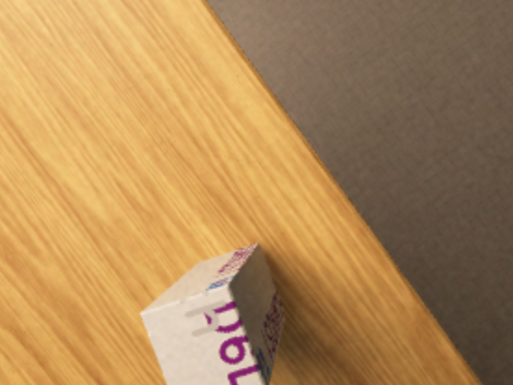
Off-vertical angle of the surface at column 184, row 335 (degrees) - 90 degrees
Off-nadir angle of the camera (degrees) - 7 degrees
